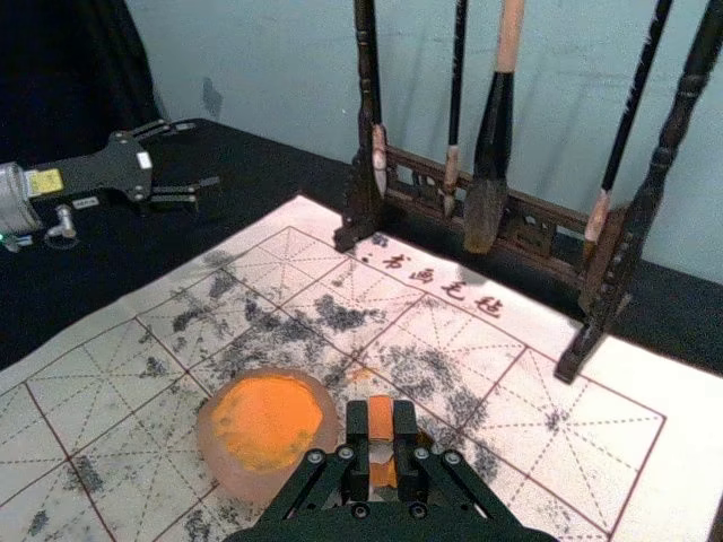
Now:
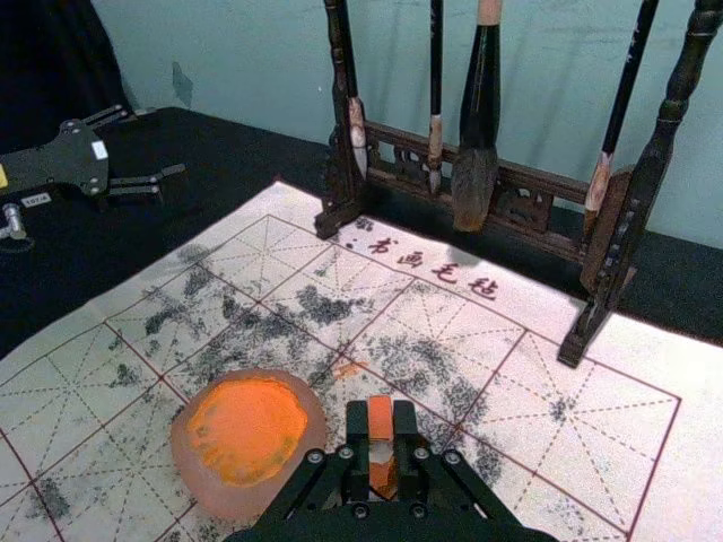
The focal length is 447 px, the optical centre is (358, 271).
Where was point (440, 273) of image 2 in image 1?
[448, 290]
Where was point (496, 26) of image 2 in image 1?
[511, 73]
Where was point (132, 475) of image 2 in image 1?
[160, 458]
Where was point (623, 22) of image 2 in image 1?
[626, 69]
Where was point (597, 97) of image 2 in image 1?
[602, 135]
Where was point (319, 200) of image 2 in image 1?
[338, 215]
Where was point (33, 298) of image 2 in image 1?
[69, 292]
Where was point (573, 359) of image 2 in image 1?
[568, 375]
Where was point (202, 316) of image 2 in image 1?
[226, 318]
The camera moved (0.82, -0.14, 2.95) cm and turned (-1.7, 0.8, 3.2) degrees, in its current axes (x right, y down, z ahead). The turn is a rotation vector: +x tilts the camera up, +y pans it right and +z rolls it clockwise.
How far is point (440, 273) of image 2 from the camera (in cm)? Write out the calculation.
Match in image 1: (448, 290)
Lens distortion: small
Corrected for the turn = (448, 290) rotated by (1.7, -0.8, -3.2) degrees = (442, 272)
Shift in x = 442 - 440 = 2 px, too small to triangulate
Estimated depth ≈ 38.4 cm
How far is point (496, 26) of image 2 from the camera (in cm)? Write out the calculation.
Match in image 1: (511, 73)
Lens distortion: small
Corrected for the turn = (511, 73) rotated by (1.7, -0.8, -3.2) degrees = (494, 50)
Shift in y = 50 - 26 = 24 px
Pixels from centre = 50 - 271 = -221 px
Depth = (focal length × move down - pixels from centre × move ahead) / shift = (447 × (-0.14) - (-221) × 2.95) / 24 = (-62.58 - (-651.95)) / 24 = 589.37 / 24 = 24.6 cm
